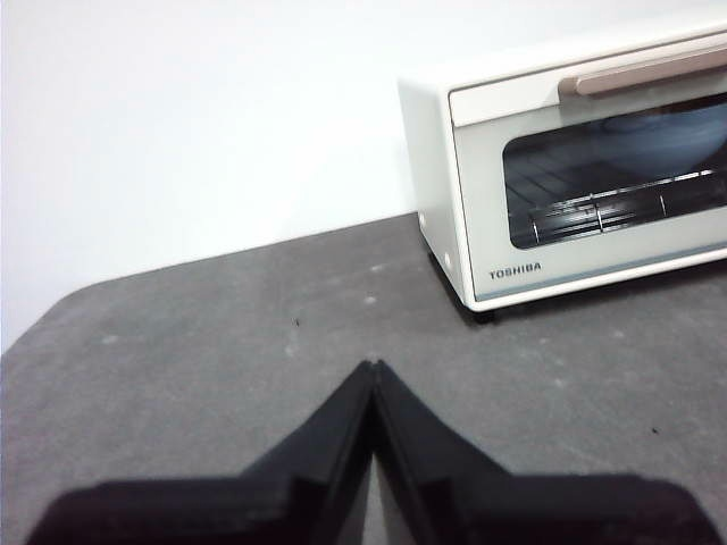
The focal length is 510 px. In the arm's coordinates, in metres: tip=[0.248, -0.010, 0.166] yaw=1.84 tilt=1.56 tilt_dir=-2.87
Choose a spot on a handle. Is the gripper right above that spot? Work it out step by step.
Handle: at (627, 76)
Spot straight below the gripper: below the picture
Error right in the picture ≈ 0.170 m
Error up in the picture ≈ 0.248 m
Picture right, in the arm's axes = (cos(yaw), sin(yaw)) = (cos(1.84), sin(1.84)) = (-0.266, 0.964)
Picture up, in the arm's axes = (-sin(yaw), cos(yaw)) = (-0.964, -0.266)
Move = error right * picture right + error up * picture up = 0.170 * (-0.266, 0.964) + 0.248 * (-0.964, -0.266) = (-0.284, 0.098) m
Target = tip + move = (0.248, -0.010) + (-0.284, 0.098) = (-0.036, 0.088) m
Distance to move = sqrt((-0.284)^2 + 0.098^2) = 0.300 m
Lined up (within 0.02 m)? 0.300 >= 0.02, so no
